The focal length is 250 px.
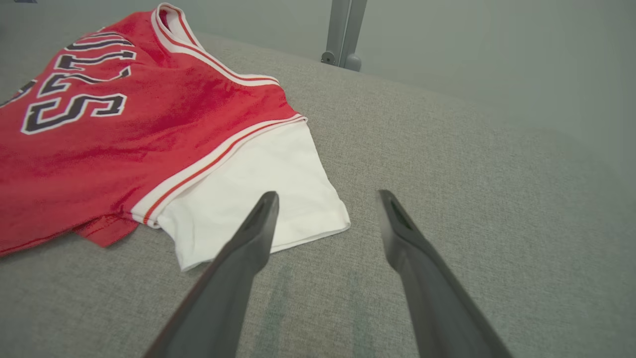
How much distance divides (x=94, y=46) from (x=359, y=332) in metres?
0.314

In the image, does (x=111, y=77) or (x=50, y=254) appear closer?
(x=50, y=254)

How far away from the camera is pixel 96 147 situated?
0.172 m

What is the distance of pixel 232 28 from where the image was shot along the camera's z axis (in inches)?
22.93

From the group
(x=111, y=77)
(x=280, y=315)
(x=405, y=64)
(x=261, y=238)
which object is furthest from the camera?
(x=405, y=64)

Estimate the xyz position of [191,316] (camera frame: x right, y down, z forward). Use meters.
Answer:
(-0.030, 0.033, 0.058)

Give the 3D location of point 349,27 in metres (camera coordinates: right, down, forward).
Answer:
(0.071, -0.324, 0.522)

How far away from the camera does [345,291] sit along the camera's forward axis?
16.8 centimetres

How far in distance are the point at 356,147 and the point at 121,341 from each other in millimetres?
223

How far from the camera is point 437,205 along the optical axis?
216mm

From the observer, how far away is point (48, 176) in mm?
157

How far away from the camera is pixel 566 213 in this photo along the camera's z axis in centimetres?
23.6

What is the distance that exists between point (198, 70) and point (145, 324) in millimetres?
198

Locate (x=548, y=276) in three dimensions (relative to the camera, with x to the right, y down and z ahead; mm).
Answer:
(193, 82, 195)

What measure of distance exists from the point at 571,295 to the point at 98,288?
0.353 m

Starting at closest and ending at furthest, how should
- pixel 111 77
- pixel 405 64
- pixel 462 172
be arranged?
1. pixel 111 77
2. pixel 462 172
3. pixel 405 64

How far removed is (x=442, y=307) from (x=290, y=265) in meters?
0.125

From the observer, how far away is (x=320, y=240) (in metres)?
0.184

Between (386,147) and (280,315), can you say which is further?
(386,147)

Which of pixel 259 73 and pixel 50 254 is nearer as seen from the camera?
pixel 50 254

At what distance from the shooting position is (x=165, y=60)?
0.225 metres

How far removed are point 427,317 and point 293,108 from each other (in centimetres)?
23.3

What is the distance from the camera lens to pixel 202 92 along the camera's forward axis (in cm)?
22.0
